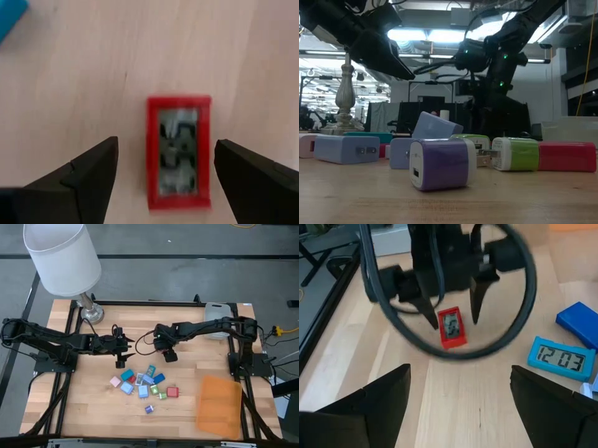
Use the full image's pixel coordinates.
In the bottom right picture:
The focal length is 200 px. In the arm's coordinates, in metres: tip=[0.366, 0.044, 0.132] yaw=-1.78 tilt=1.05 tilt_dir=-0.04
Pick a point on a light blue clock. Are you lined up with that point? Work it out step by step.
Light blue clock: pixel (561, 358)
Spot straight below the gripper: (488, 434)
Error right in the image: about 0.094 m
Error up in the image: about 0.069 m
Image right, in the arm's axes = (cos(yaw), sin(yaw)) = (cos(-1.78), sin(-1.78)) = (-0.208, -0.978)
Image up, in the arm's axes = (-sin(yaw), cos(yaw)) = (0.978, -0.208)
Move = error right * image right + error up * image up = 0.094 * (-0.208, -0.978) + 0.069 * (0.978, -0.208) = (0.048, -0.106) m
Target = tip + move = (0.366, 0.044) + (0.048, -0.106) = (0.414, -0.062) m
Distance to move = sqrt(0.048^2 + (-0.106)^2) = 0.116 m
Lined up (within 0.02 m)? 0.116 >= 0.02, so no
